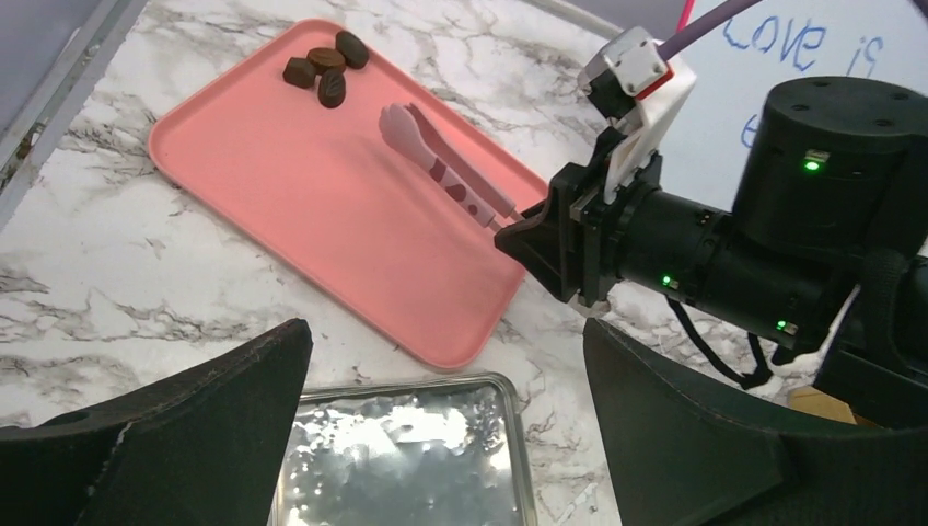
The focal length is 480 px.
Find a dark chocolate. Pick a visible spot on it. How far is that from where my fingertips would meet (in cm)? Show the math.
Where the fingertips would meet: at (445, 329), depth ≈ 14.9 cm
Dark chocolate: at (349, 44), depth ≈ 43.9 cm
Ahead = object depth − fingertip depth = 43.9 − 14.9 = 29.0 cm
Right of the fingertips ≈ -10.3 cm
Down from the fingertips ≈ -22.8 cm
Total distance = √(ahead² + right² + down²) = √(29.0² + (-10.3)² + (-22.8)²) = 38.3 cm
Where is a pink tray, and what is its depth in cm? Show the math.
Location: (285, 161)
Edge pixels: (220, 77), (514, 291)
Span in the image = √((514 − 220)² + (291 − 77)²) = 364 px
Real span ≈ 30.9 cm
Depth = focal length × real span / span in the image = 480 × 30.9 / 364 = 40.7 cm
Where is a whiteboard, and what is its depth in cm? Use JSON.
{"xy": [790, 38], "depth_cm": 44.3}
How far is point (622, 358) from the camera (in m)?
0.11
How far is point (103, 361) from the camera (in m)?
0.30
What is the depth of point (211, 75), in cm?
40.3
